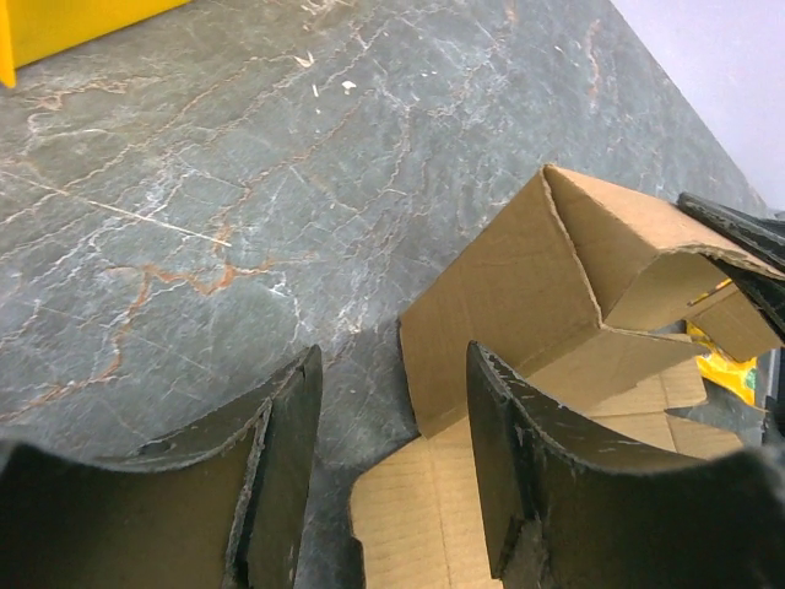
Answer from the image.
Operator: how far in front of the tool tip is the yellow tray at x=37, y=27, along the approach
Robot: 8.1cm.
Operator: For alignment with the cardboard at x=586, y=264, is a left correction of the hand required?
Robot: No.
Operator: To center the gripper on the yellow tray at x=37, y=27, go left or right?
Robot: Left.
